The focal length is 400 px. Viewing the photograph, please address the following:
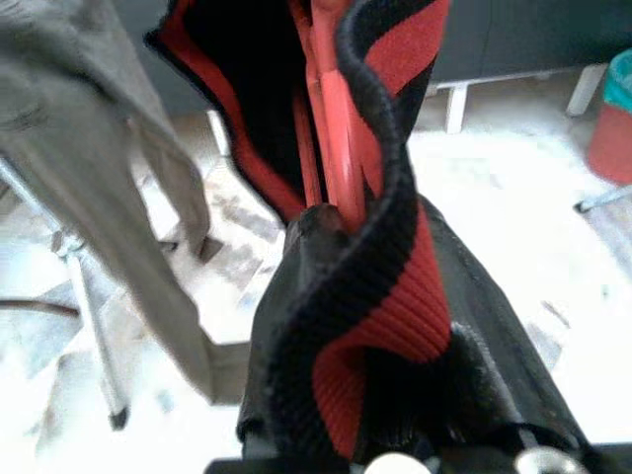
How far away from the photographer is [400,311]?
0.073 m

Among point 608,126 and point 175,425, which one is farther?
point 608,126

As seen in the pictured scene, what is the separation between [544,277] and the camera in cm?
92.3

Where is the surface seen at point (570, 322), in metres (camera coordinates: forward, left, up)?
(0.850, -0.538, -0.186)

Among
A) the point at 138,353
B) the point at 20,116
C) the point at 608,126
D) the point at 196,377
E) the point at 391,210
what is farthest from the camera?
the point at 608,126

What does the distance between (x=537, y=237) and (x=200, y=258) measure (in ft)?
2.835

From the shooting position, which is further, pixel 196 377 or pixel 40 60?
pixel 196 377

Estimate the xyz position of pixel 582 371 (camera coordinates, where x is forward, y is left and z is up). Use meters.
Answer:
(0.783, -0.519, -0.268)

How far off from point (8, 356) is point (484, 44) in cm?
135.1

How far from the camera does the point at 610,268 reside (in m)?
0.927

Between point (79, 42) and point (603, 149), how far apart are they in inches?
47.41

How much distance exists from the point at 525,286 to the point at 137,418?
2.896ft

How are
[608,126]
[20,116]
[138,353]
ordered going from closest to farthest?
[20,116]
[138,353]
[608,126]

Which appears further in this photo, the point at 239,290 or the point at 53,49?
the point at 239,290

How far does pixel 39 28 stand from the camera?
371 millimetres

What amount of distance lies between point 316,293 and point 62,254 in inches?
30.15

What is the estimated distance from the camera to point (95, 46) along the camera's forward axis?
17.93 inches

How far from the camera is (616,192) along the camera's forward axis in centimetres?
103.9

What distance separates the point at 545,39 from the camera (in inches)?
38.05

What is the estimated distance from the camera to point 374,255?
7.0cm

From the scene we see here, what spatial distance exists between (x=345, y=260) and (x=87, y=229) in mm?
462

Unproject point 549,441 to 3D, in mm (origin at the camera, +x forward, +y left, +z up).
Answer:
(68, -39, -35)

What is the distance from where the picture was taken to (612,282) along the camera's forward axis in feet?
2.960
